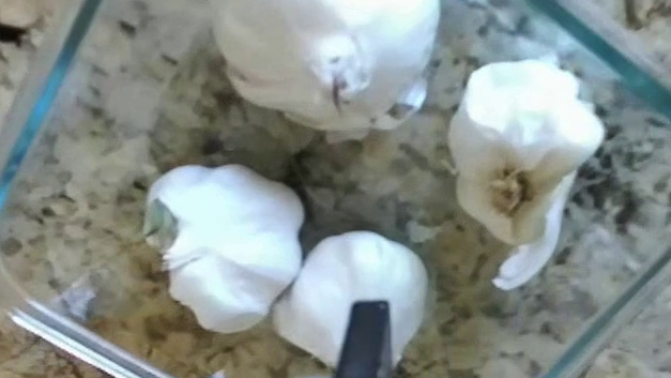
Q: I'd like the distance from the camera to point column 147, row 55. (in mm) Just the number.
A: 270
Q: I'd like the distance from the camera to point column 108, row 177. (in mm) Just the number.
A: 289
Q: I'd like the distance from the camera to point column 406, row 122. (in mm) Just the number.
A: 262
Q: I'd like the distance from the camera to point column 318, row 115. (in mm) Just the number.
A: 224
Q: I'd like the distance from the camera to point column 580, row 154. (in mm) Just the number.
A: 212
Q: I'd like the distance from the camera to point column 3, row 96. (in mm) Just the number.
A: 284
